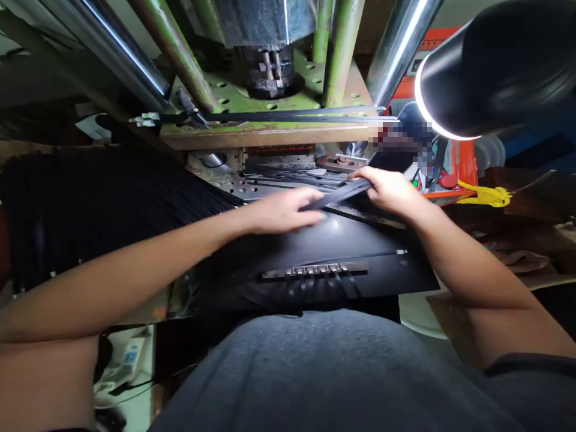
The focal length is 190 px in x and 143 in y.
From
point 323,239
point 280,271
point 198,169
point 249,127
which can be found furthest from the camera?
point 198,169

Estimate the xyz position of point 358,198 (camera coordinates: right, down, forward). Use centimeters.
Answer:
(14.0, -4.4, 35.6)

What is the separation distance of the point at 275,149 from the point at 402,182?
0.260 meters

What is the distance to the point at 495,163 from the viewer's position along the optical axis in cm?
84.9

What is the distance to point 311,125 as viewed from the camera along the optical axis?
217 millimetres

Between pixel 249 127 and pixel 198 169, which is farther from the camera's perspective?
pixel 198 169

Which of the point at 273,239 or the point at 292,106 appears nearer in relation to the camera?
the point at 292,106

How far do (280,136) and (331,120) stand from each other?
0.217 feet

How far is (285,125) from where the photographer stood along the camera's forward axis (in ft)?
0.721

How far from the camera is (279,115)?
0.743ft

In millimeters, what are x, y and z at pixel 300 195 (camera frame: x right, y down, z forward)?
(18, -36, 244)

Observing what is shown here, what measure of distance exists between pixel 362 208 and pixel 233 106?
289 millimetres

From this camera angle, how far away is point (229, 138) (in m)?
0.228

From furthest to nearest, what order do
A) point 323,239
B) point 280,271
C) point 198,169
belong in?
1. point 198,169
2. point 323,239
3. point 280,271

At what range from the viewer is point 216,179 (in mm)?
424

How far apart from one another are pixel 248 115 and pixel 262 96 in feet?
0.270

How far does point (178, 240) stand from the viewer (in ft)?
0.630

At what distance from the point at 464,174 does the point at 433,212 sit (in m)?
0.338

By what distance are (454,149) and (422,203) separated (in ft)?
1.177

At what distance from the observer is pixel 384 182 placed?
253mm

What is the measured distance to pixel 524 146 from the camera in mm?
821

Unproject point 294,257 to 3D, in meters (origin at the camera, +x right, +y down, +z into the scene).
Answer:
(0.012, 0.100, 0.339)

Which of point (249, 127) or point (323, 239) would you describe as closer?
point (249, 127)
